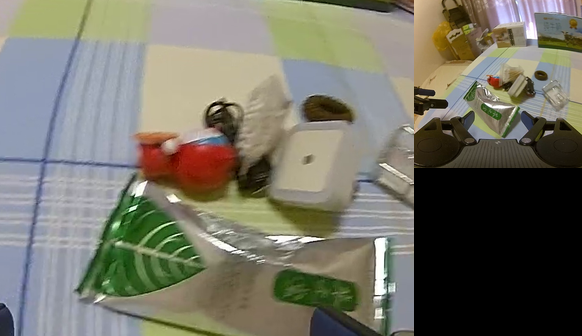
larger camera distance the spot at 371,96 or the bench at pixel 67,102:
spot at 371,96
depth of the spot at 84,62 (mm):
422
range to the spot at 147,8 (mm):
512
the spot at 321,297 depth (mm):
255
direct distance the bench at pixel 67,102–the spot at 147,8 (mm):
194
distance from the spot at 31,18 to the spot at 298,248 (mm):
379
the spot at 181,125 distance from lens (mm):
387
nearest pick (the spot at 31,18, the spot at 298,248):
spot at 298,248
